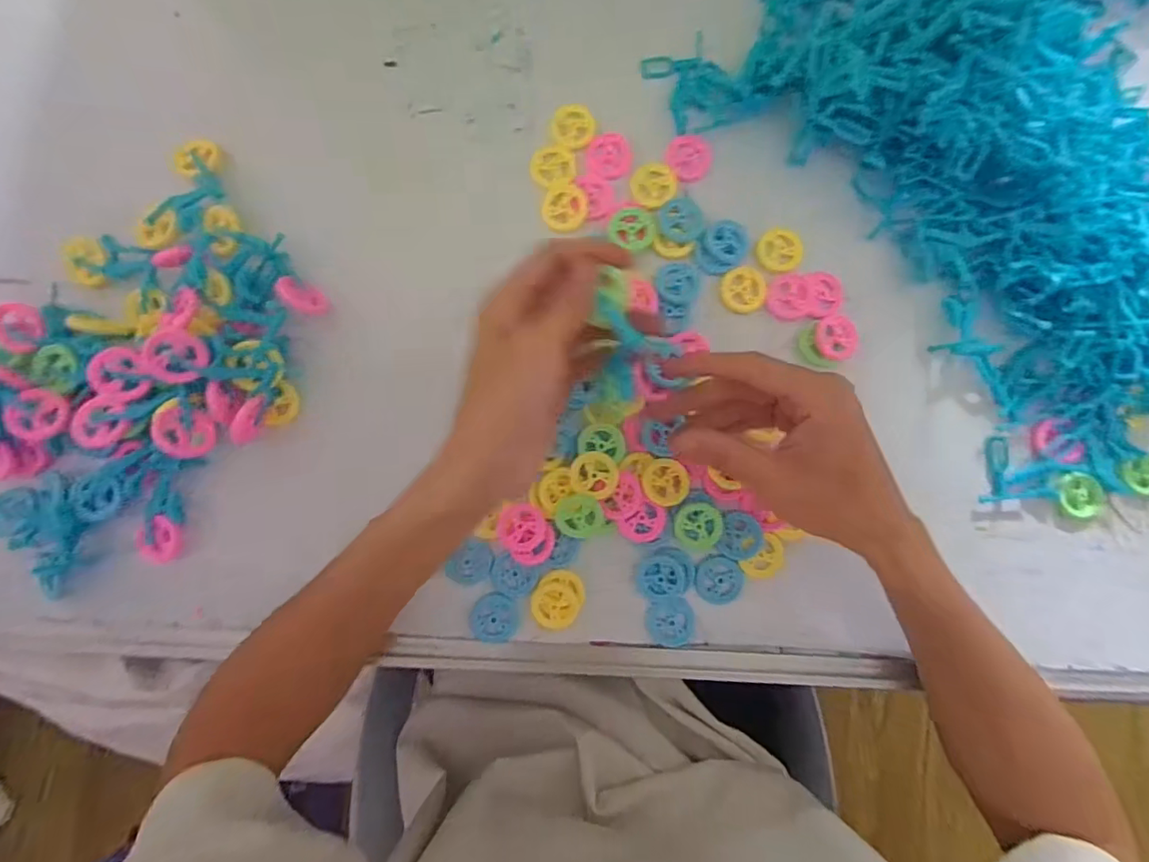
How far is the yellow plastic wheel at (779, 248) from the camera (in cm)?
35.4
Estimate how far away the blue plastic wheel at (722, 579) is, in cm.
33.8
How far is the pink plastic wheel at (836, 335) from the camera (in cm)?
34.6
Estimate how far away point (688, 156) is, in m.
0.353
